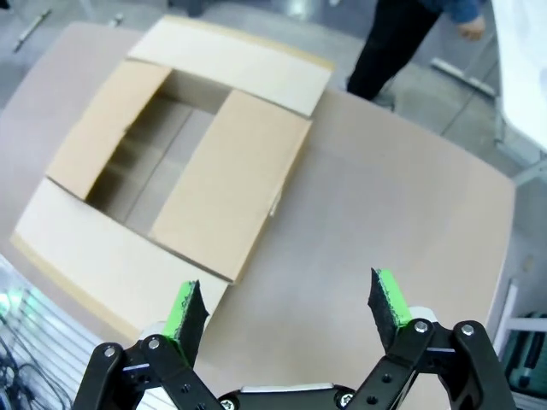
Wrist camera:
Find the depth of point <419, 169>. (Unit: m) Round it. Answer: Along the camera's viewing axis, point <419, 169> is 0.52 m out.
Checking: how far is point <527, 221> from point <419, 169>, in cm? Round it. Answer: Point <527, 221> and point <419, 169> sit about 147 cm from each other.
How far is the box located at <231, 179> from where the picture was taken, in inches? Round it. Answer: The estimated depth of the box located at <231, 179> from the camera is 16 in.
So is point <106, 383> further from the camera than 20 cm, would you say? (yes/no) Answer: No.
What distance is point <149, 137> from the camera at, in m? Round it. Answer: Relative to the camera, point <149, 137> sits at a depth of 0.53 m.
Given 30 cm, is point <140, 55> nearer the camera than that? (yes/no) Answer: No.
